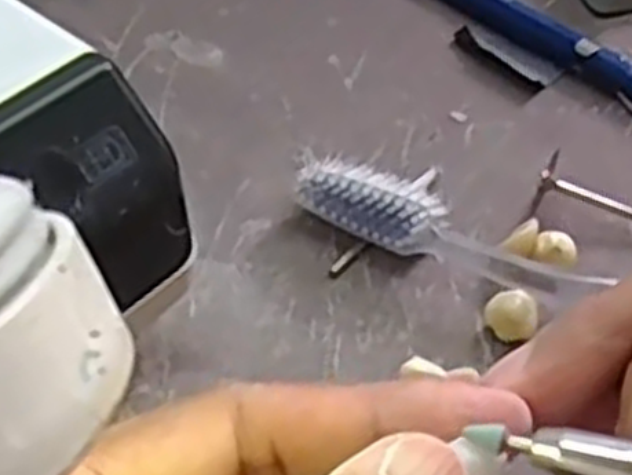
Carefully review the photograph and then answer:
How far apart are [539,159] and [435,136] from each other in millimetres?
28

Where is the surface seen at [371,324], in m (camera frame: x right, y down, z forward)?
(0.013, 0.020, 0.252)

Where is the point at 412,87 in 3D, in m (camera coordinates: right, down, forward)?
(0.027, -0.043, 0.311)

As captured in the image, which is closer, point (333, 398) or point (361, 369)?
point (333, 398)

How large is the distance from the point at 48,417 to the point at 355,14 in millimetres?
263

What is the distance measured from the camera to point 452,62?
0.32 meters

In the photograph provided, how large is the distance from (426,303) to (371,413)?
0.10m

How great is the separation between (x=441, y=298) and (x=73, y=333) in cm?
17.1

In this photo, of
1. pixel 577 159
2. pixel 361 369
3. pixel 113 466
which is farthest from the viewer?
pixel 577 159

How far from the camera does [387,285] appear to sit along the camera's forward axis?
260mm

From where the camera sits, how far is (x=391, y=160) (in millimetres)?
291

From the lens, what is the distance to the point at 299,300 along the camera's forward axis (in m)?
0.26

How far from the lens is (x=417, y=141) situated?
29.6 cm

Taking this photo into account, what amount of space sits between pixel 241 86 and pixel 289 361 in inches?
3.96

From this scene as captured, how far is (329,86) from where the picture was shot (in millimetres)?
312

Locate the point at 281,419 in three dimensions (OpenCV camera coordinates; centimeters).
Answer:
(-0.5, 2.7, 16.1)

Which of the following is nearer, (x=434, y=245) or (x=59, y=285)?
(x=59, y=285)

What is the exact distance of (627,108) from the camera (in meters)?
0.30

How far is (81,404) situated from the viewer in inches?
3.60

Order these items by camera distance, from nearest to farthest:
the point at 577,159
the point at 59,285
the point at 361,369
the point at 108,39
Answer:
the point at 59,285
the point at 361,369
the point at 577,159
the point at 108,39

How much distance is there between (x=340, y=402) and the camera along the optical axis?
16.2 centimetres

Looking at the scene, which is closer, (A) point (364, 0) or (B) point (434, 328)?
(B) point (434, 328)
